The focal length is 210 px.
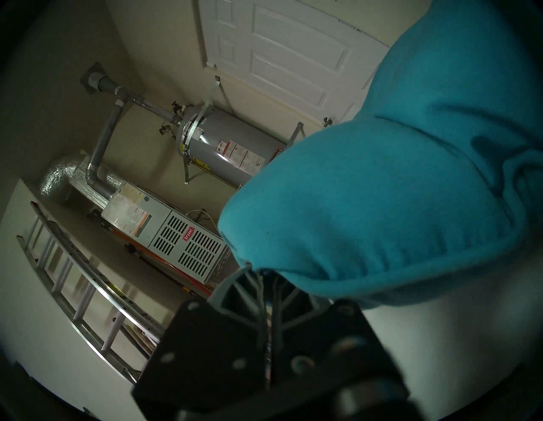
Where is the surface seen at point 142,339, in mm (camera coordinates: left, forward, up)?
(867, 1228, -887)

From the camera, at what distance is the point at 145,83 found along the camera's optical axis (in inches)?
92.74

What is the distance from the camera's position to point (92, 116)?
1948 millimetres

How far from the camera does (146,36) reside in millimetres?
1548

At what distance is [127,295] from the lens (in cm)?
134.1

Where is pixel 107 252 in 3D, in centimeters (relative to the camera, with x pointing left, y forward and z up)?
(138.4, 157.4, -37.0)

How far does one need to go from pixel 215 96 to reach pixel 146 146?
3.570 feet

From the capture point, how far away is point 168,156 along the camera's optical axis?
2350 mm

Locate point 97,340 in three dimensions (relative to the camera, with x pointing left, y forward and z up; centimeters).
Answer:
(111.5, 105.8, -84.7)

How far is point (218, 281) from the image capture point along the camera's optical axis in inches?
64.86

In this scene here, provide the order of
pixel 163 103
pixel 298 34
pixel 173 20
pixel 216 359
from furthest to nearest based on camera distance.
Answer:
pixel 163 103 → pixel 173 20 → pixel 298 34 → pixel 216 359

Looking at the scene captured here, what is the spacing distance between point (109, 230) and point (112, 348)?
136.9 centimetres

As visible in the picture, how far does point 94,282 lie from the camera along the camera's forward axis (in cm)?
111.0

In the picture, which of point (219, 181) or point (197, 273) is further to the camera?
point (219, 181)

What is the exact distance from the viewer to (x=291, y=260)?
7.9 cm

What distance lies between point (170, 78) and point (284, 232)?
262.8cm

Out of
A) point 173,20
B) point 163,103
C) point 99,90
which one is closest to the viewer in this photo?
point 173,20

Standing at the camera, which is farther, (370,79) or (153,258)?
(153,258)

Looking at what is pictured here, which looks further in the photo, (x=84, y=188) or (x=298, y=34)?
(x=84, y=188)

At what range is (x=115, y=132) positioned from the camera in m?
2.315

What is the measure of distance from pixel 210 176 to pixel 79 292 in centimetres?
165.2

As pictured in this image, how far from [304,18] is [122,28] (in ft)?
6.222

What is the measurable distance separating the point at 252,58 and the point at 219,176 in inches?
40.67
